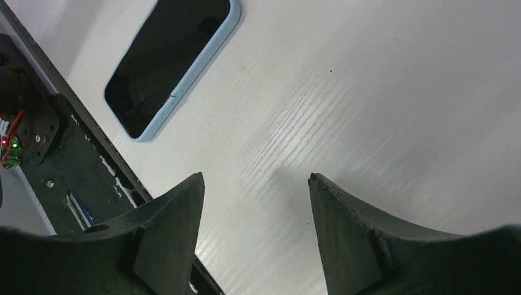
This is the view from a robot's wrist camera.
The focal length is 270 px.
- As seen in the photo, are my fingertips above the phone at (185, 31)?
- No
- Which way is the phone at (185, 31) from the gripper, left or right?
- Left
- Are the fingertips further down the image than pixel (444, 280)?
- No
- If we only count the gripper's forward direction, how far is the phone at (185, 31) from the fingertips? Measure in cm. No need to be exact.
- 13 cm
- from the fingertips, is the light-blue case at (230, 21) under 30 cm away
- Yes
